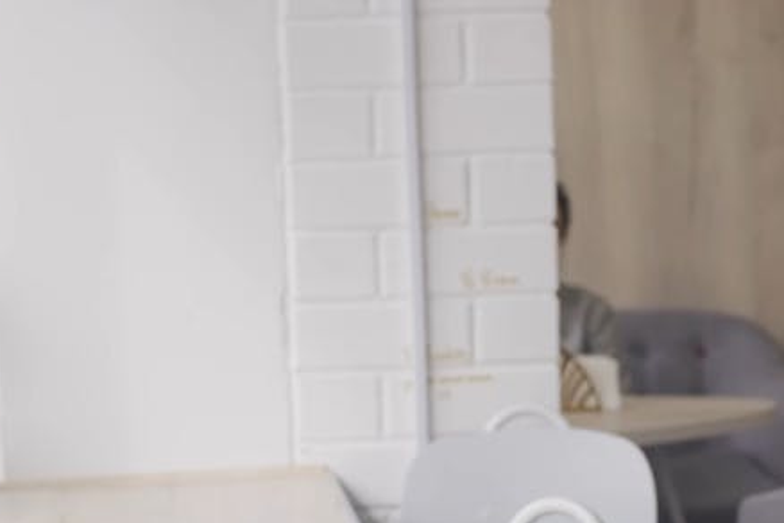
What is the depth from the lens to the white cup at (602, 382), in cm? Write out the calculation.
Edges: (590, 354), (616, 410)
True size across the line of sight: about 13.1 cm
Size in pixels = sqrt((616 - 590)^2 + (410 - 354)^2) = 62 px
Focal length: about 2020 px
Depth = focal length * true size / size in pixels = 2020 * 13.1 / 62 = 426.8 cm
